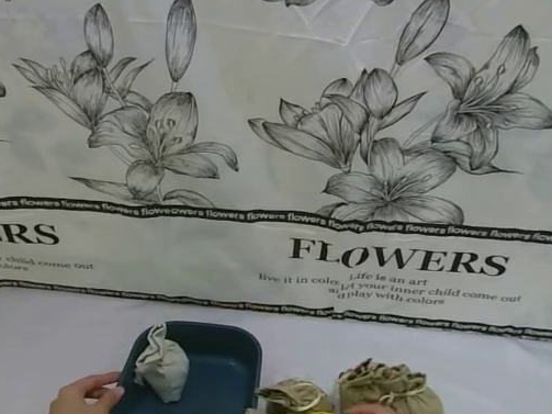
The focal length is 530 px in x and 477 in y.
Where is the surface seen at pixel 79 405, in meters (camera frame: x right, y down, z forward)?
(-0.204, 0.228, 0.552)

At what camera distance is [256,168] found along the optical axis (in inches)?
25.42

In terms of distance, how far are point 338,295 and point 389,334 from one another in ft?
0.35

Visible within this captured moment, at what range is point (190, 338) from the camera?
69.7 cm

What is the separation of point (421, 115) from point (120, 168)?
0.36 metres

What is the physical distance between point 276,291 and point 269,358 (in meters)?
0.11

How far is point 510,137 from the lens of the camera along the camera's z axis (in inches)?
23.93

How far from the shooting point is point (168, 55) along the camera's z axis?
0.55 metres

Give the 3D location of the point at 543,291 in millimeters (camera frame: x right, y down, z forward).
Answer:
(371, 130, 747)

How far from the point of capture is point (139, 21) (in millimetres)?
528

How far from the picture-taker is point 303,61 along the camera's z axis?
0.54 metres

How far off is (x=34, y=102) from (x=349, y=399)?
53.7cm

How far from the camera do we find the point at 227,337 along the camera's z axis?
705 mm

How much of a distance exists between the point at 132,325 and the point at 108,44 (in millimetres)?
450

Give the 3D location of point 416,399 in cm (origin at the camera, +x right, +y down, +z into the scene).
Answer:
(16.6, 25.3, 64.0)

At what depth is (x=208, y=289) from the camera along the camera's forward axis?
2.606ft

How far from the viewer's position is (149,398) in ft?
2.21
